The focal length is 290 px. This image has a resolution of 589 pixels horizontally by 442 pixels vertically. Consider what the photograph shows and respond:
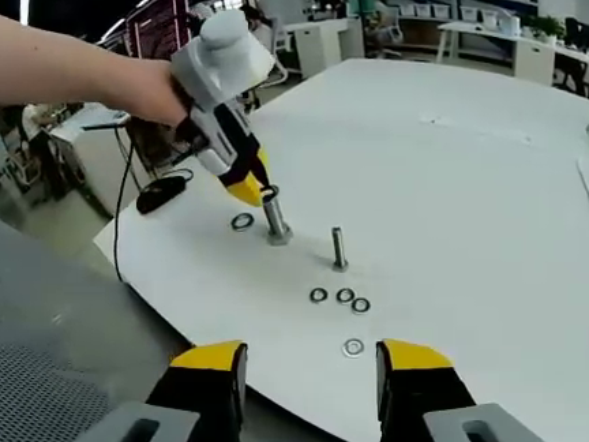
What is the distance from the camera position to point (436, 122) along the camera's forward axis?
53.9 cm

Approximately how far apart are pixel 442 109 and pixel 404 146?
220 millimetres

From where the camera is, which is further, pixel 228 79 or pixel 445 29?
pixel 445 29

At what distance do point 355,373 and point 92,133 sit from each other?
2.10 meters

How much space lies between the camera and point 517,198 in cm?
33.4

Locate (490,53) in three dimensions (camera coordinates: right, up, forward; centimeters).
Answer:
(325.7, 278.8, 338.1)

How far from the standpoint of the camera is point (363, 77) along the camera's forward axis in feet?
2.81

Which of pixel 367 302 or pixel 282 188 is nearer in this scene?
pixel 367 302

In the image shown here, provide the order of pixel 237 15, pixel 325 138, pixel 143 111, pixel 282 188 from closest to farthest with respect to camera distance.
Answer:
pixel 237 15 → pixel 143 111 → pixel 282 188 → pixel 325 138

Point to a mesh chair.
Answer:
[8,369]

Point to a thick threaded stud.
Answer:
[276,218]

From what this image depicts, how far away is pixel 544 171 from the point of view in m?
0.36

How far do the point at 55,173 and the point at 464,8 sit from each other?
692.2cm

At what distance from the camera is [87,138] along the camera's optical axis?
155.3 centimetres

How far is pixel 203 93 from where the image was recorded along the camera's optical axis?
8.49 inches

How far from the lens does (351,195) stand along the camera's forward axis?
0.41 meters

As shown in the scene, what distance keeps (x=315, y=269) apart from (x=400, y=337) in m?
0.13

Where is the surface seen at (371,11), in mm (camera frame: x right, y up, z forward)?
(1128, 3104, 3339)

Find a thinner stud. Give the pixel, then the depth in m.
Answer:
(338, 248), 0.302 m

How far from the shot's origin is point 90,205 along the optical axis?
7.705 ft
